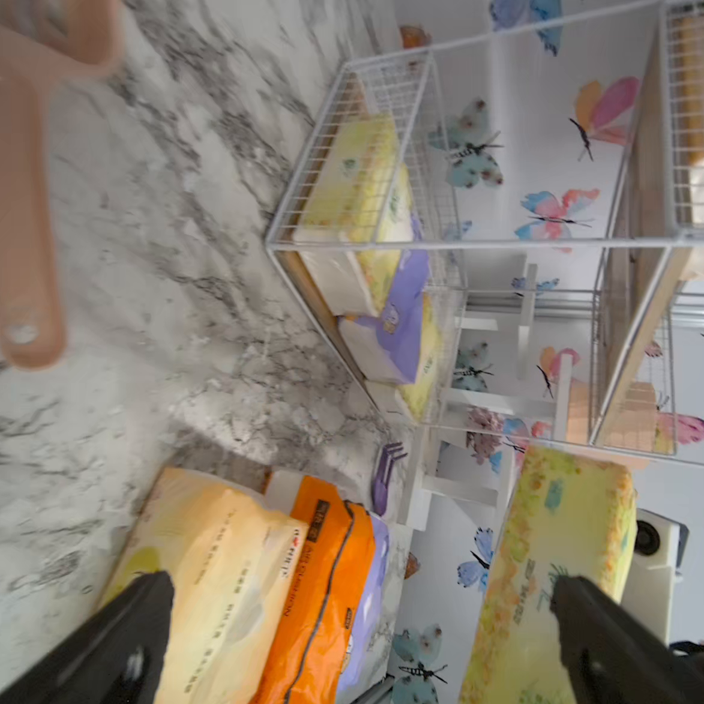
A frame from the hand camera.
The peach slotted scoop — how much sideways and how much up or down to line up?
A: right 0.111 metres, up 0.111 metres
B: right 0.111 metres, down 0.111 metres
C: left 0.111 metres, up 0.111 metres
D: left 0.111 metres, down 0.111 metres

C

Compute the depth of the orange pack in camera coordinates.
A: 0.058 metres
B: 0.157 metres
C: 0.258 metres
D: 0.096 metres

C

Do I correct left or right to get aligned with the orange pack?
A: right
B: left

B

